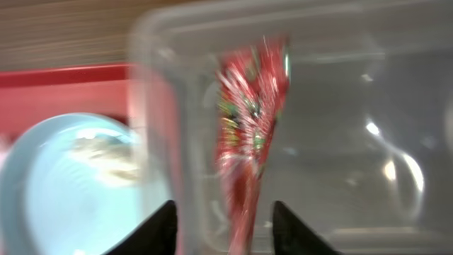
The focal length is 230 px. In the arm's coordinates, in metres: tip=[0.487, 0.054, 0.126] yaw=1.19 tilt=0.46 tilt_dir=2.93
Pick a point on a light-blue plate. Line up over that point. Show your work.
Light-blue plate: at (68, 215)
Going straight down, the gripper lands at: (236, 166)
Error right in the image ≈ -0.176 m
Error up in the image ≈ -0.055 m
Image right, in the arm's axes = (cos(yaw), sin(yaw)) = (cos(1.19), sin(1.19)) = (0.372, 0.928)
Image up, in the arm's axes = (-sin(yaw), cos(yaw)) = (-0.928, 0.372)
Move = error right · image right + error up · image up = -0.176 · (0.372, 0.928) + (-0.055) · (-0.928, 0.372) = (-0.014, -0.184) m
Goal = tip + move = (0.487, 0.054) + (-0.014, -0.184) = (0.473, -0.130) m
Length of the move = √((-0.014)² + (-0.184)²) = 0.185 m
Lined up before the move (within 0.02 m)? 0.185 ≥ 0.02, so no
